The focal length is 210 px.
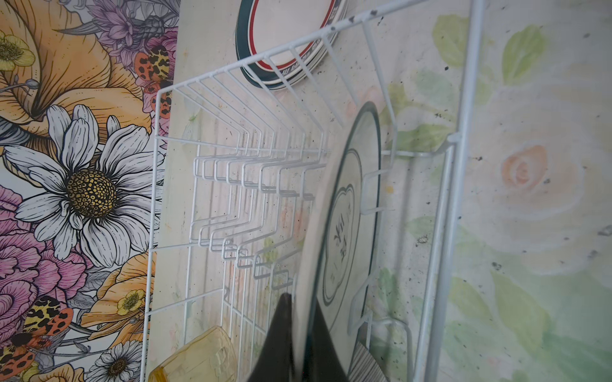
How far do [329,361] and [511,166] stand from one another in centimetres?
19.0

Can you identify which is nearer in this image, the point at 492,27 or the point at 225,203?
the point at 492,27

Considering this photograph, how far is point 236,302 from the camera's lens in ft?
1.176

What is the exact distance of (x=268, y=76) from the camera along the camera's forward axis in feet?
0.884

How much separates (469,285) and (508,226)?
52 millimetres

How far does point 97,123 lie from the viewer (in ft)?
1.468

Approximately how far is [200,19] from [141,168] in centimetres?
34.5

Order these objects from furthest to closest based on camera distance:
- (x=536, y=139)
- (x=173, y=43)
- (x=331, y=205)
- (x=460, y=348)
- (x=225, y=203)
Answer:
(x=173, y=43) → (x=225, y=203) → (x=460, y=348) → (x=536, y=139) → (x=331, y=205)

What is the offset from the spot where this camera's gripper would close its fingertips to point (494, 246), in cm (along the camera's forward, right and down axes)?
(7.2, 15.3, -0.5)

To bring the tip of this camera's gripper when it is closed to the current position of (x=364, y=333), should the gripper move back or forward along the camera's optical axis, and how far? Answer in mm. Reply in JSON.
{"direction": "forward", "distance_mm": 130}

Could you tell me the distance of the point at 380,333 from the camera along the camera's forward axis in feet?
0.709

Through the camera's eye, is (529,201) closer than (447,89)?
Yes

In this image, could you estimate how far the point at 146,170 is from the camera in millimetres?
532

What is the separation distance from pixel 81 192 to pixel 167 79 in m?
0.301

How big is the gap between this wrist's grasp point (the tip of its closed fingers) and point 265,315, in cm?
26.3

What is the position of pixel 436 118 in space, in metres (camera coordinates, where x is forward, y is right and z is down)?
(0.190, 0.122, -0.054)

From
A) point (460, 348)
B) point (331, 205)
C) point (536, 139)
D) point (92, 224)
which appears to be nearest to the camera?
point (331, 205)

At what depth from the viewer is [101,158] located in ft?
1.518

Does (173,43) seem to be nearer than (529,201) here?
No

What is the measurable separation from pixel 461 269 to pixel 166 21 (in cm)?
70.0

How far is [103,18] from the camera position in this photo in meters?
0.425

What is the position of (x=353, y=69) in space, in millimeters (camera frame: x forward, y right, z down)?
(237, 61, -118)

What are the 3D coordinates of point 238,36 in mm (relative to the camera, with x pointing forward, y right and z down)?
(305, -84, -195)

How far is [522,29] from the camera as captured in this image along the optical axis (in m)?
0.159

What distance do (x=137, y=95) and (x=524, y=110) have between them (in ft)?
2.113

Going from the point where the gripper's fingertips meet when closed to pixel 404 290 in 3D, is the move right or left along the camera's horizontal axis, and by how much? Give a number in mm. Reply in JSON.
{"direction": "right", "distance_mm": 102}

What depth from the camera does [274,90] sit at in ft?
1.004
